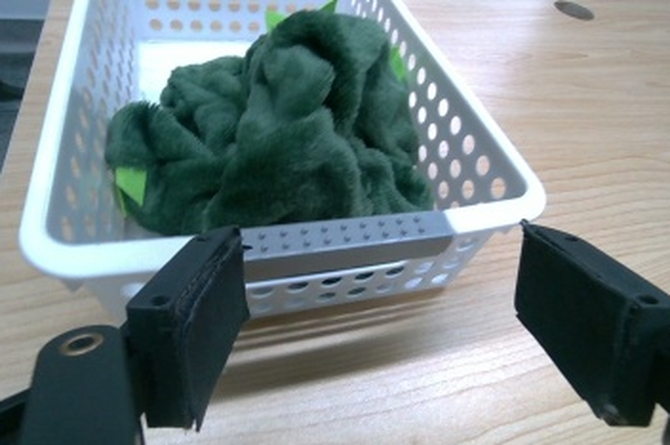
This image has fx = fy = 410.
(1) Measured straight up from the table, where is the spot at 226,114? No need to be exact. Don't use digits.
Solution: Four centimetres.
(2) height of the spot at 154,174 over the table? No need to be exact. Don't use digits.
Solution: Three centimetres.
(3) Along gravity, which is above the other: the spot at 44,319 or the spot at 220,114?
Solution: The spot at 220,114.
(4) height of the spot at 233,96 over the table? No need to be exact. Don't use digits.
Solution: Four centimetres.
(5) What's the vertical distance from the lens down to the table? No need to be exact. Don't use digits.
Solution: Eighteen centimetres.
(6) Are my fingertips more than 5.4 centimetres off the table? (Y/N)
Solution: Y.
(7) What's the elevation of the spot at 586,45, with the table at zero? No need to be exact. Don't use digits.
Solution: Zero centimetres.
